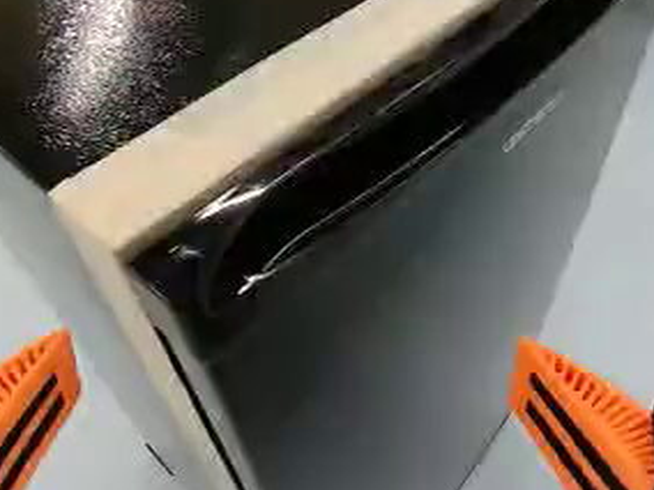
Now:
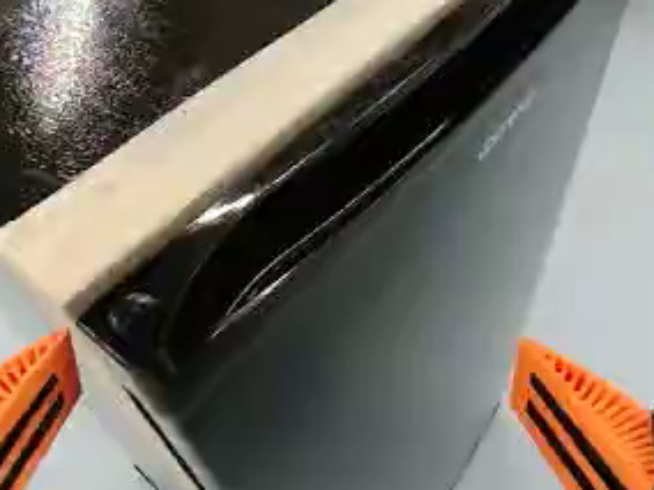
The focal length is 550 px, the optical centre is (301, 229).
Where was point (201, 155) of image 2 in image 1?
[242, 129]
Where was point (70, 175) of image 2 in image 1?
[121, 141]
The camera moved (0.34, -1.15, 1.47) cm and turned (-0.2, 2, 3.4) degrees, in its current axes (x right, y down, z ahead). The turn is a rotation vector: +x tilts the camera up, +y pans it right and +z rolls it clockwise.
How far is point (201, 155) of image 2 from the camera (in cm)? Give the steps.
In image 1: (242, 129)
Lens distortion: small
Corrected for the turn = (242, 129) rotated by (0.2, -2, -3.4) degrees = (217, 131)
Disparity in y = 131 - 155 = -24 px
Pixels from centre = 131 - 229 = -98 px
Depth = (focal length · move down - pixels from centre · move ahead) / disparity = (550 · (-1.15) - (-98) · 1.47) / (-24) = (-632.5 - (-144.06)) / (-24) = -488.44 / (-24) = 20.4 cm
